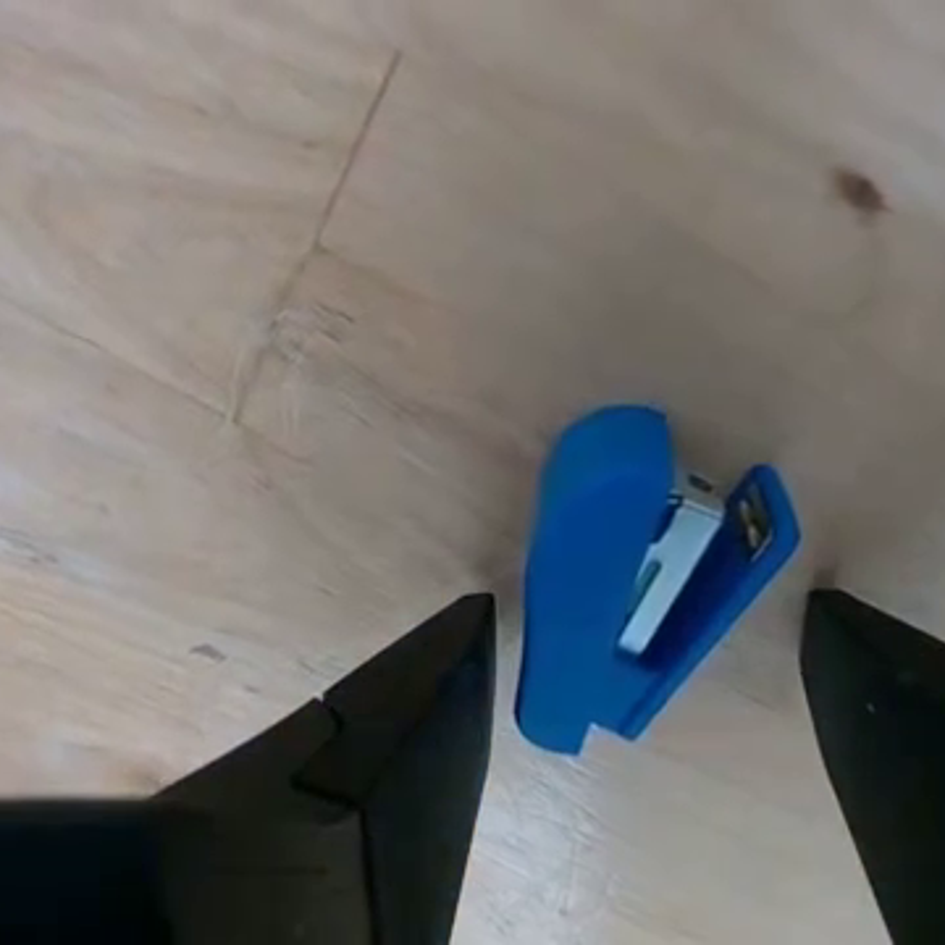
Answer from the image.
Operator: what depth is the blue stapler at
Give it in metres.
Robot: 0.090 metres
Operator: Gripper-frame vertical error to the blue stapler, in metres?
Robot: up 0.017 metres
